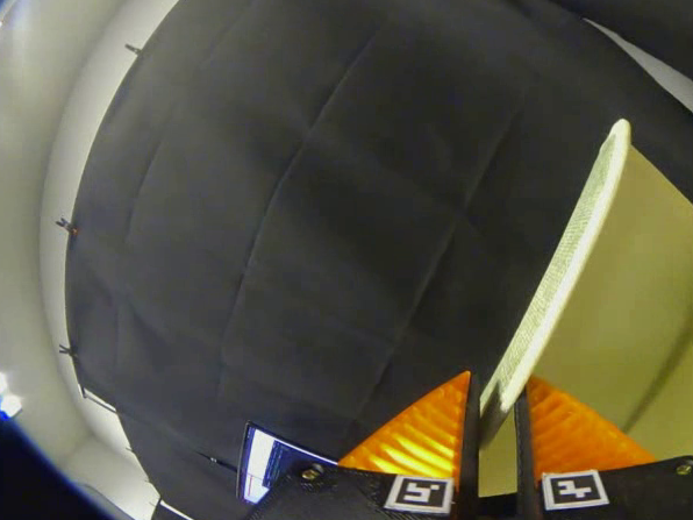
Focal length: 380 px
Depth of pixel (306, 161) from the viewer in mm? 843
I need to know which of pixel (351, 244) and pixel (449, 143) is farther from the camera. pixel (351, 244)
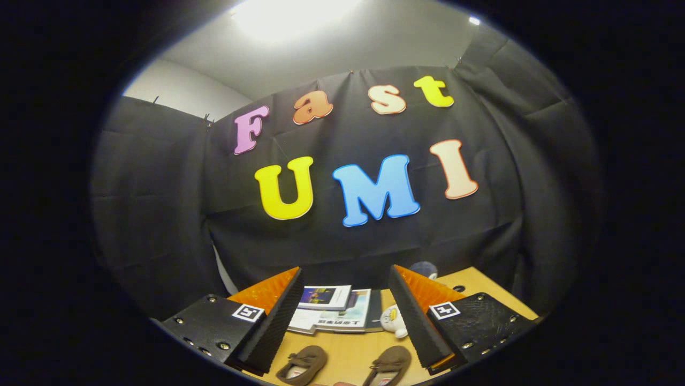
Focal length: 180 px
Depth of pixel (344, 213) from the viewer in mm? 784
I need to know which of pixel (418, 324) and pixel (468, 131) is farther from the camera. pixel (468, 131)
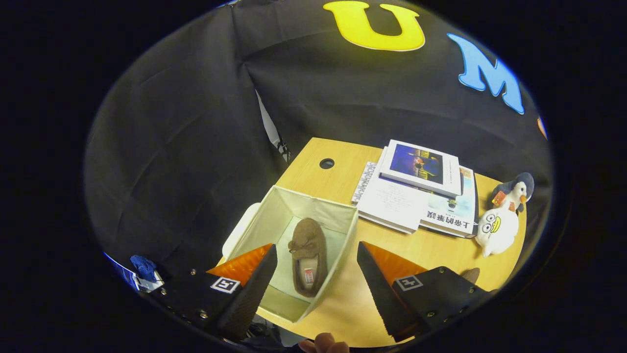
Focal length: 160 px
Depth of pixel (291, 299) from the viewer in mm? 294
I need to know which of pixel (437, 97) and pixel (218, 157) is farther from the camera. pixel (218, 157)
